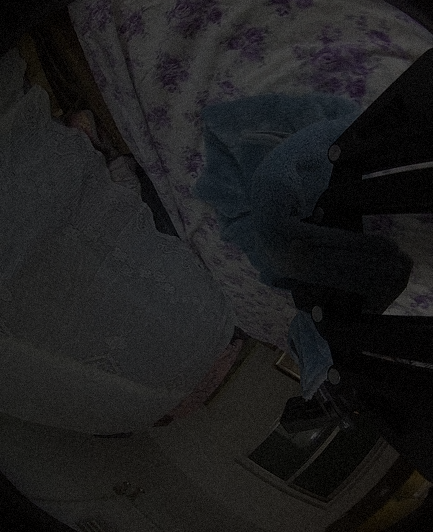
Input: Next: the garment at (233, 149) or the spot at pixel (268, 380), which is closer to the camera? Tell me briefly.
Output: The garment at (233, 149) is nearer the lens.
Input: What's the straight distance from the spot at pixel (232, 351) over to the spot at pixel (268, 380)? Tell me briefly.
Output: Somewhere around 0.47 metres.
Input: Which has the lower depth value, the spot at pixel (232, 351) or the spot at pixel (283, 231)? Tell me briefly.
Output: The spot at pixel (283, 231) is the nearer one.
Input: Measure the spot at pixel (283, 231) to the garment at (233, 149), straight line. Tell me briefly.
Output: It comes to 0.17 metres.
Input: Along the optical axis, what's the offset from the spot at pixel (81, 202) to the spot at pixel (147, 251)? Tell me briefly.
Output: By about 0.23 metres.
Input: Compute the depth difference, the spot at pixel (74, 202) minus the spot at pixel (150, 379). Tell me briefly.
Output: Looks like -0.43 metres.
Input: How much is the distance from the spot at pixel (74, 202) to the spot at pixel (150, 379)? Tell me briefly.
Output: Straight line: 0.79 metres.
